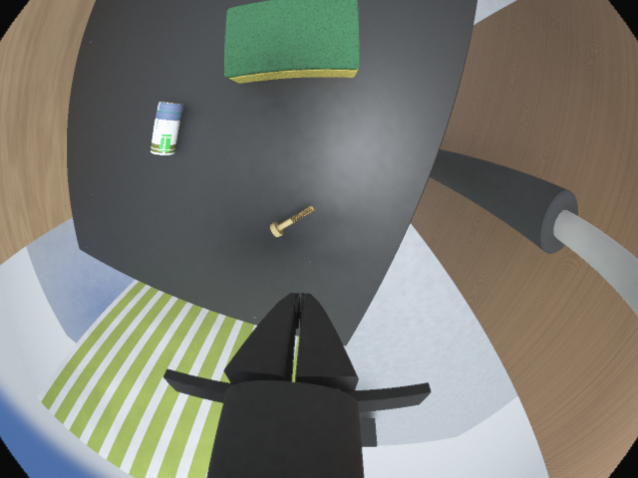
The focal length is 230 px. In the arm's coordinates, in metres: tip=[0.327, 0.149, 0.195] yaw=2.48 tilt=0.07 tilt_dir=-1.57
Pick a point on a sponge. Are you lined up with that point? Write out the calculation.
Sponge: pixel (291, 40)
Where the gripper would land: (312, 235)
Gap right in the image ≈ -0.016 m
Gap up in the image ≈ 0.173 m
Image right, in the arm's axes = (cos(yaw), sin(yaw)) = (cos(2.48), sin(2.48)) = (-0.789, 0.614)
Image up, in the arm's axes = (-sin(yaw), cos(yaw)) = (-0.614, -0.789)
Move = gap right · image right + gap up · image up = -0.016 · (-0.789, 0.614) + 0.173 · (-0.614, -0.789) = (-0.094, -0.146) m
Target = tip + move = (0.327, 0.149) + (-0.094, -0.146) = (0.233, 0.003) m
Distance to move = √((-0.094)² + (-0.146)²) = 0.174 m
Lined up (within 0.02 m)? 0.174 ≥ 0.02, so no
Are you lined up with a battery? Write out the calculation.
Battery: pixel (166, 127)
Where the gripper would land: (312, 235)
Gap right in the image ≈ -0.134 m
Gap up in the image ≈ 0.114 m
Image right, in the arm's axes = (cos(yaw), sin(yaw)) = (cos(2.48), sin(2.48)) = (-0.789, 0.614)
Image up, in the arm's axes = (-sin(yaw), cos(yaw)) = (-0.614, -0.789)
Move = gap right · image right + gap up · image up = -0.134 · (-0.789, 0.614) + 0.114 · (-0.614, -0.789) = (0.036, -0.172) m
Target = tip + move = (0.327, 0.149) + (0.036, -0.172) = (0.363, -0.023) m
Distance to move = √(0.036² + (-0.172)²) = 0.176 m
Lined up (within 0.02 m)? 0.176 ≥ 0.02, so no
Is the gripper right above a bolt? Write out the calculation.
Bolt: pixel (278, 226)
Where the gripper would land: (312, 235)
Gap right in the image ≈ -0.031 m
Gap up in the image ≈ 0.012 m
Image right, in the arm's axes = (cos(yaw), sin(yaw)) = (cos(2.48), sin(2.48)) = (-0.789, 0.614)
Image up, in the arm's axes = (-sin(yaw), cos(yaw)) = (-0.614, -0.789)
Move = gap right · image right + gap up · image up = -0.031 · (-0.789, 0.614) + 0.012 · (-0.614, -0.789) = (0.017, -0.029) m
Target = tip + move = (0.327, 0.149) + (0.017, -0.029) = (0.344, 0.120) m
Distance to move = √(0.017² + (-0.029)²) = 0.034 m
Lined up (within 0.02 m)? 0.034 ≥ 0.02, so no
